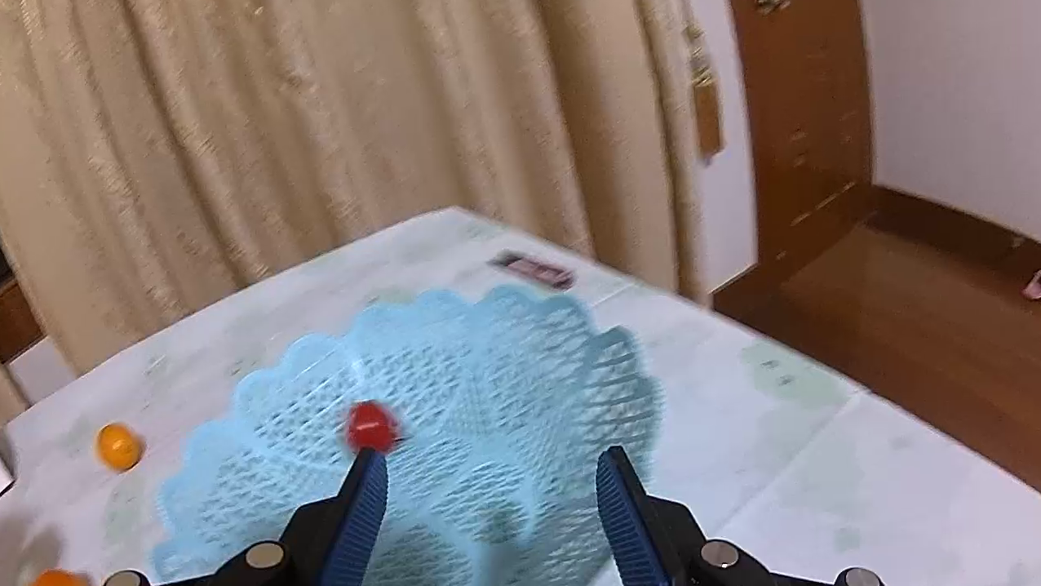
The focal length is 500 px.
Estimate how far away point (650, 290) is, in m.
0.32
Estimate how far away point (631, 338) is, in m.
0.19
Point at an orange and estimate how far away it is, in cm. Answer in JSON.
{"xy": [118, 445], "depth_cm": 29.5}
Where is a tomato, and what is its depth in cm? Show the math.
Pixel: (372, 426)
Endpoints: (347, 426), (397, 426)
Span in the image = 397 - 347 = 50 px
Real span ≈ 2.5 cm
Distance from the camera = focal length · real span / span in the image = 500 · 2.5 / 50 = 25.0 cm
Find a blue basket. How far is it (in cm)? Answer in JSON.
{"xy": [508, 397], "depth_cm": 24.9}
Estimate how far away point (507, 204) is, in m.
0.84
